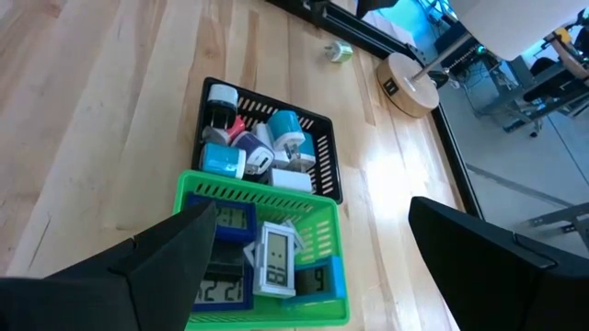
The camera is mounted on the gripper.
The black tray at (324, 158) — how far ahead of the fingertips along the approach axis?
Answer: 22.9 centimeters from the fingertips.
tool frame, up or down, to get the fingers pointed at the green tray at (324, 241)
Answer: It's down.
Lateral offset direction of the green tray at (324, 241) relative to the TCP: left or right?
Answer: That's right.
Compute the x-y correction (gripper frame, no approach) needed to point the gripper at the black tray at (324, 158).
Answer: It's 2.5 centimeters right and 6.0 centimeters down.
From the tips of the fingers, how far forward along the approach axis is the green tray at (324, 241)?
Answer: 15.0 centimeters.
